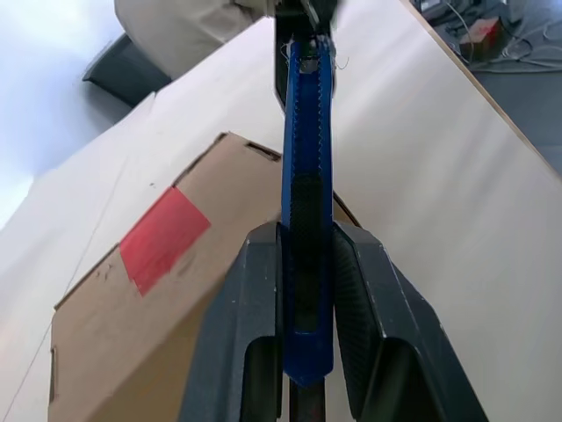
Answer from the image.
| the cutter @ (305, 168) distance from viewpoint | 10.1 centimetres |
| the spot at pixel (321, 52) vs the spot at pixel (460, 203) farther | the spot at pixel (460, 203) |
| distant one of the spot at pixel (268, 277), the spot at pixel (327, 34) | the spot at pixel (327, 34) |
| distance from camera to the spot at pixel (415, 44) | 33.0 centimetres |
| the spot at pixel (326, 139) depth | 10.4 centimetres |
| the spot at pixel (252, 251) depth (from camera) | 7.7 centimetres |
